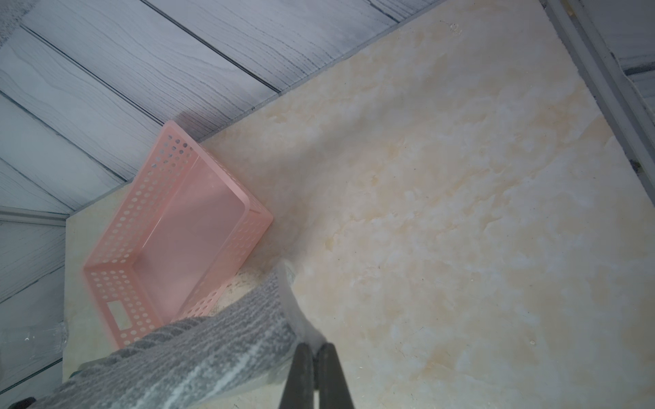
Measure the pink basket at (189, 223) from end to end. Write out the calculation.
Physical span ≈ 32.6 cm
Endpoints: (108, 330), (223, 166)
Span in pixels = √((223 − 108)² + (330 − 166)²) = 200 px
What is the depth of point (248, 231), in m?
0.360
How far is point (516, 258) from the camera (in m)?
0.270
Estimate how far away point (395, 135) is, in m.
0.341
